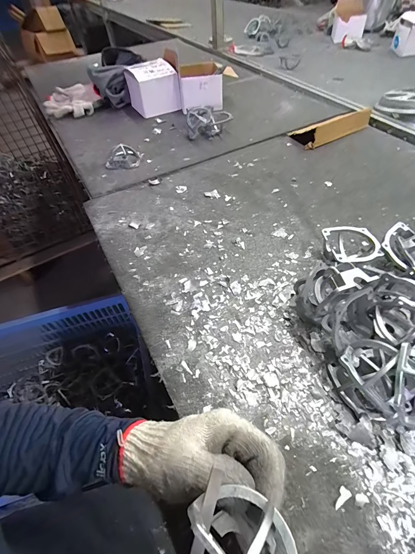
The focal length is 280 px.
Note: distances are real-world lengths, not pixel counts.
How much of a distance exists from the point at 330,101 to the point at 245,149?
0.384 metres

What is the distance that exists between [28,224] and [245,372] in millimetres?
1457

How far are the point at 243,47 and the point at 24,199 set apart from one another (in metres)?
1.341

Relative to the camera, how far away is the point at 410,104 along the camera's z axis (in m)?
0.806

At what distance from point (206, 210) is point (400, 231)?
361 mm

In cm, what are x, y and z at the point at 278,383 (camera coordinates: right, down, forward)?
(9.2, 13.8, 36.0)

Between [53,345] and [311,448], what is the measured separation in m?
0.959

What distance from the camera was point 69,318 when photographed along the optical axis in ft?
3.073

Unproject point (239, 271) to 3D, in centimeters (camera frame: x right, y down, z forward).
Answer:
(5.7, -1.0, 49.0)

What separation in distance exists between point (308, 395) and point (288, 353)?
0.059m

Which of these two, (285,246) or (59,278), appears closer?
(285,246)

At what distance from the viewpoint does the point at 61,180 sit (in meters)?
1.404

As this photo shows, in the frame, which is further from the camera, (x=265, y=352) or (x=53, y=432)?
(x=265, y=352)

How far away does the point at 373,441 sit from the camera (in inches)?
12.20

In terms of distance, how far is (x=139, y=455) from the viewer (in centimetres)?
26.0

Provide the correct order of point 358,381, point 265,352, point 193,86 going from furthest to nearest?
1. point 193,86
2. point 265,352
3. point 358,381

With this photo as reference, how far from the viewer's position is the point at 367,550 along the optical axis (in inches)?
10.18

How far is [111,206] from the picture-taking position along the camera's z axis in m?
0.633

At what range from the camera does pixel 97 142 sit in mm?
888

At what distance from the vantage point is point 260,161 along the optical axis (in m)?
0.733

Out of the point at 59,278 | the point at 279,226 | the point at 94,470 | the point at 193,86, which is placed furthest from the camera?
the point at 59,278

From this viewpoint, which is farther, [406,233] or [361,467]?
[406,233]

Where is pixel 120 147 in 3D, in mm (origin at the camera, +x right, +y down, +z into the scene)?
(-228, -341, 740)
